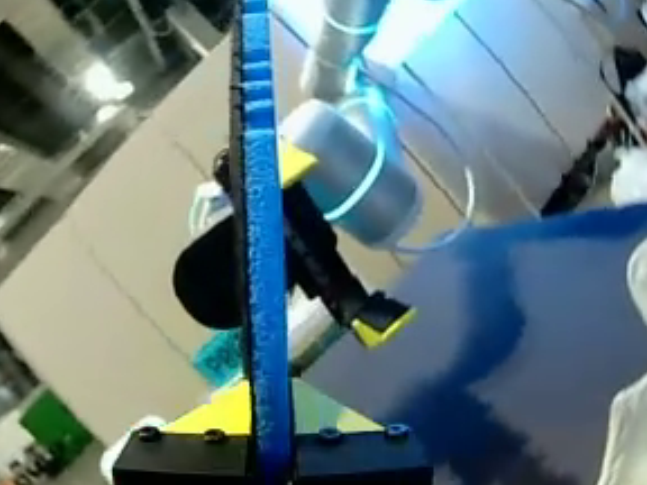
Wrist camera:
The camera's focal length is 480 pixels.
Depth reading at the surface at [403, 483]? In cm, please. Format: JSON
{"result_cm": 8}
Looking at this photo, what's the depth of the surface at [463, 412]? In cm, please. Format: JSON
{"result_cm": 52}
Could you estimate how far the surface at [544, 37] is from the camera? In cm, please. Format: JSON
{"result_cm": 239}
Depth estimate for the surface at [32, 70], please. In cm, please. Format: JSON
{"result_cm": 498}
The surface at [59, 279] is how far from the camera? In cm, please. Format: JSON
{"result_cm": 237}
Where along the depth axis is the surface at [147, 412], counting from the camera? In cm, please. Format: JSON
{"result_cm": 251}
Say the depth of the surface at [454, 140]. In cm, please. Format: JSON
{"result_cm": 229}
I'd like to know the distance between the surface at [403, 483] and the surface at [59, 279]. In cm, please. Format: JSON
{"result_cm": 273}
